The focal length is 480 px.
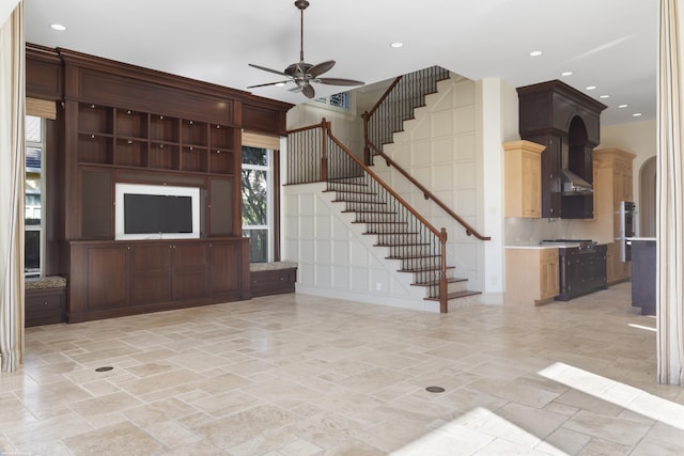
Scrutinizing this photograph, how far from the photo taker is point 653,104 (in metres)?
8.88

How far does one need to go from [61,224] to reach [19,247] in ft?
7.39

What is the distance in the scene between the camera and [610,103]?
883 centimetres

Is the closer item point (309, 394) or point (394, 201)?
point (309, 394)

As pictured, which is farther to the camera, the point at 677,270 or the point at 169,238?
the point at 169,238

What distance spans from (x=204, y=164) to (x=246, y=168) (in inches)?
43.8

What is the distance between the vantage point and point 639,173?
10.5 m

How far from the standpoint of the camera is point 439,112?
26.1 ft

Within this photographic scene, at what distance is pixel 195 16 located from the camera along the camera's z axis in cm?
503

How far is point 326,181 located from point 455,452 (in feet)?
20.2

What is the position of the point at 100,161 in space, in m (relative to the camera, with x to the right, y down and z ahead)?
(-3.30, -0.91, 6.53)

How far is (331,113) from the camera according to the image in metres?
10.2

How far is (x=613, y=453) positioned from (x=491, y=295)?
4937 millimetres

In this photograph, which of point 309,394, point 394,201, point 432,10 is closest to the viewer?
point 309,394

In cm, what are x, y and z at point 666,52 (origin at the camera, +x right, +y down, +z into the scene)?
(242, -131, 355)

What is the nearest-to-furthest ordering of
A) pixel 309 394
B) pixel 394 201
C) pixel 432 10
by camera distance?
pixel 309 394 < pixel 432 10 < pixel 394 201

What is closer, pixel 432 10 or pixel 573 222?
pixel 432 10

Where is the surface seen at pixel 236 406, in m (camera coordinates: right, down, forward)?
(-0.69, 1.17, 3.12)

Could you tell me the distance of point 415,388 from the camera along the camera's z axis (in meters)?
3.44

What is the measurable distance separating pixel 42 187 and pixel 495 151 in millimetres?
6371

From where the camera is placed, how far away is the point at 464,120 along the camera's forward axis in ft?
25.0

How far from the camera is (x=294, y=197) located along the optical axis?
8.73 metres

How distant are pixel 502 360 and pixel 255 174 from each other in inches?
232
